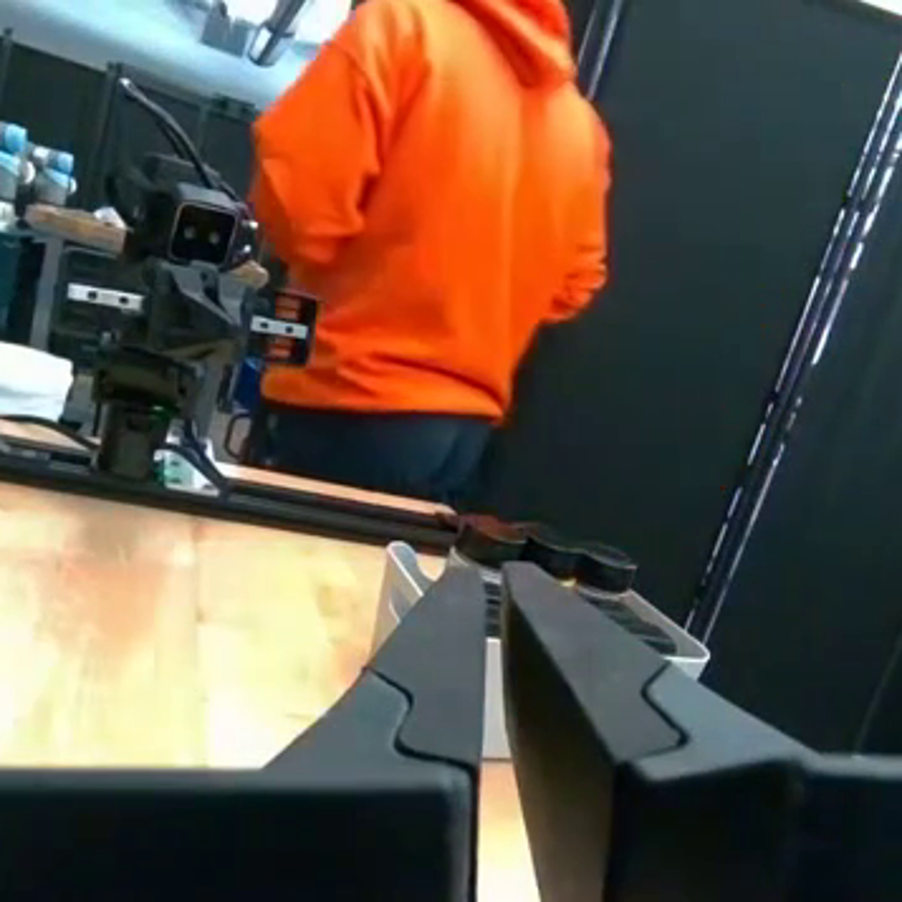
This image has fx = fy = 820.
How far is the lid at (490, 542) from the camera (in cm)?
54.7
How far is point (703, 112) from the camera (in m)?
1.381
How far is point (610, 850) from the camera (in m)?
0.061
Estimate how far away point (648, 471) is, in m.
1.556
